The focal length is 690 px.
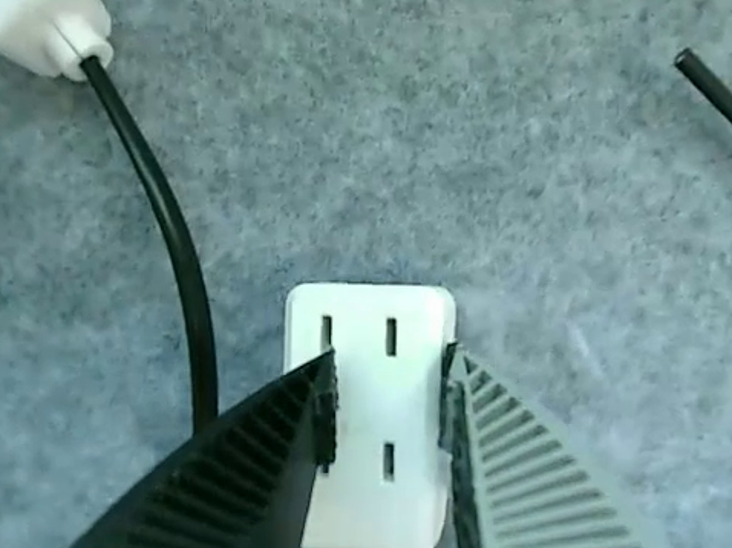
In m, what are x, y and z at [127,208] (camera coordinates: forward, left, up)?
(0.130, 0.044, 0.012)

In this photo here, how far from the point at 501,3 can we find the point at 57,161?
88 millimetres

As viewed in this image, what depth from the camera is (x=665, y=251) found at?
13.2cm

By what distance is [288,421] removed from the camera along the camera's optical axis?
0.11 metres

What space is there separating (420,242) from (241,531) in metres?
0.06

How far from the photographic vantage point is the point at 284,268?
131mm

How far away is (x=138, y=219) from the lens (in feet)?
0.43

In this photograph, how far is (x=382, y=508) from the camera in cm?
11.9

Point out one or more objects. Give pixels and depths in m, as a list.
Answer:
- socket (369,438): 0.120 m

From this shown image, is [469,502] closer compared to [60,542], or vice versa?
[469,502]

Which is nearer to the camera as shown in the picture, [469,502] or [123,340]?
[469,502]

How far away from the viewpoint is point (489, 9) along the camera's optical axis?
0.13 meters

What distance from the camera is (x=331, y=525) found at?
0.395ft

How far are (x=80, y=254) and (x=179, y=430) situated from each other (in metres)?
0.04

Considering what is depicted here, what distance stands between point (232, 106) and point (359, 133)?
24mm

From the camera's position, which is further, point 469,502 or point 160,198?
point 160,198

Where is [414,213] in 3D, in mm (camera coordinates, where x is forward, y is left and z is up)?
(131, -9, 11)

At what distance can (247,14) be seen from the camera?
13.0cm
